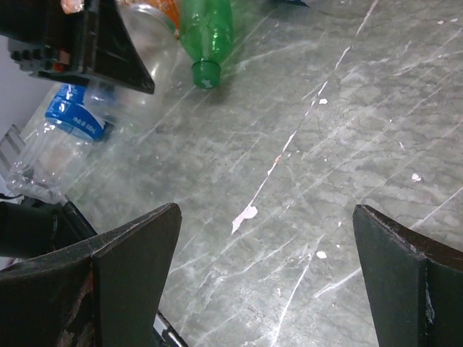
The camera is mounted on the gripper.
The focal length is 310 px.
The green cap measures 2.9cm across.
The bottle at column 206, row 17 sits 35.3cm from the camera.
Measured from the camera, the green cap is 34.0cm away.
